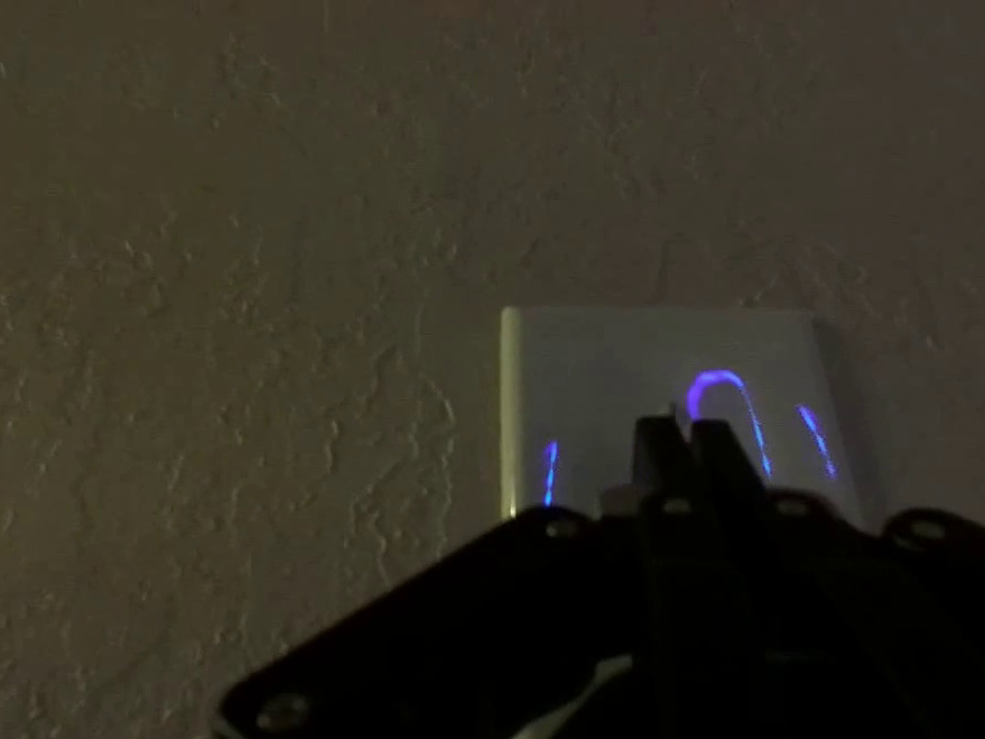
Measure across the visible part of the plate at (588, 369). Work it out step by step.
Actual span ≈ 9.2 cm
Edge pixels: (499, 410), (863, 417)
Span in the image = √((863 - 499)² + (417 - 410)²) = 364 px
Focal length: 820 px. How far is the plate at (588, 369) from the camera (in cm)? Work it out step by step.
Depth = focal length · actual span / span in the image = 820 · 9.2 / 364 = 20.7 cm
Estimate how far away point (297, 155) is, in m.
0.237
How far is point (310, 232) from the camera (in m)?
0.225
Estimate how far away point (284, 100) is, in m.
0.247
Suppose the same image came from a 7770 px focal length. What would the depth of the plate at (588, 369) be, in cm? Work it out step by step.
Depth = focal length · actual span / span in the image = 7770 · 9.2 / 364 = 196.4 cm
